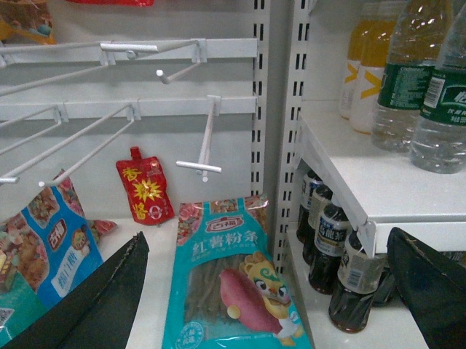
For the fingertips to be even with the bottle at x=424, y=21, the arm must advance 12.0 inches.
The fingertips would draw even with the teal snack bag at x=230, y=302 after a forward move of 7.9 inches.
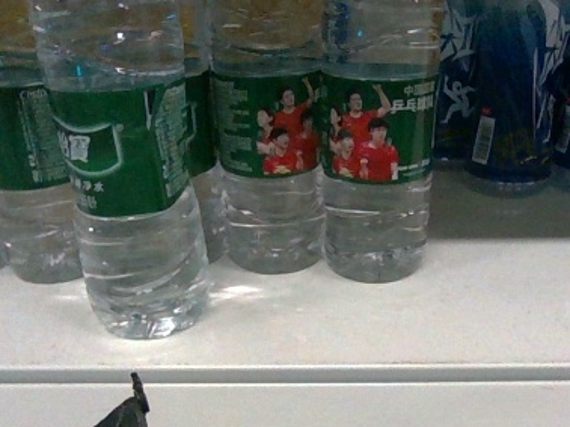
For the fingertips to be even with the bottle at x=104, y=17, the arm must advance 7.0 inches.
